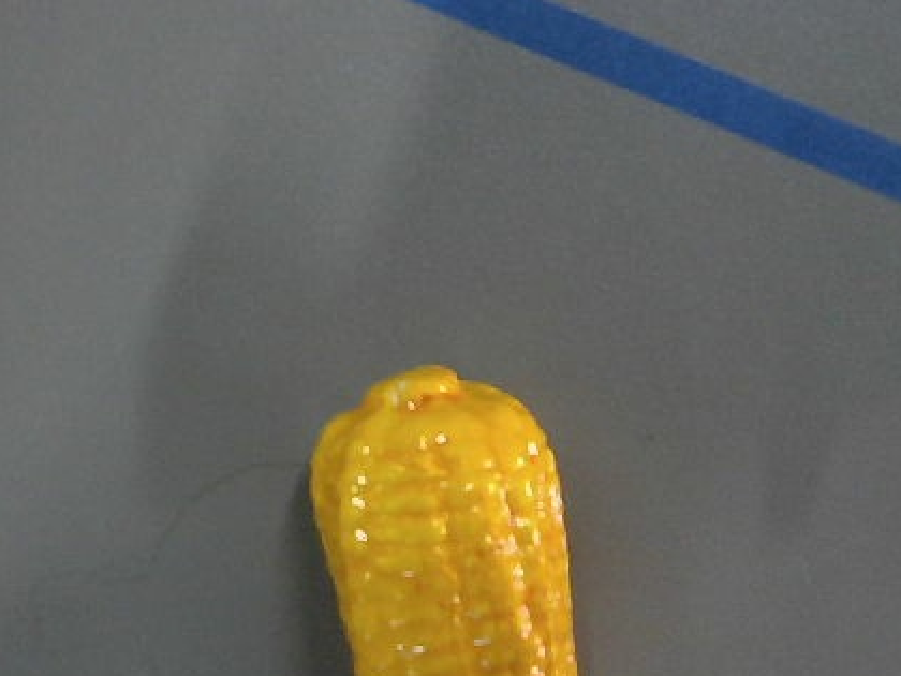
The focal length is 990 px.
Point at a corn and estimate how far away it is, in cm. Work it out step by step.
Pixel: (436, 498)
Endpoints: (337, 591), (566, 561)
Apparent size = √((566 − 337)² + (591 − 561)²) = 231 px
True size ≈ 3.8 cm
Depth = focal length × true size ÷ apparent size = 990 × 3.8 ÷ 231 = 16.3 cm
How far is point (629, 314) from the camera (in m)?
0.19
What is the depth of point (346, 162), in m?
0.19
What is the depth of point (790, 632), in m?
0.19
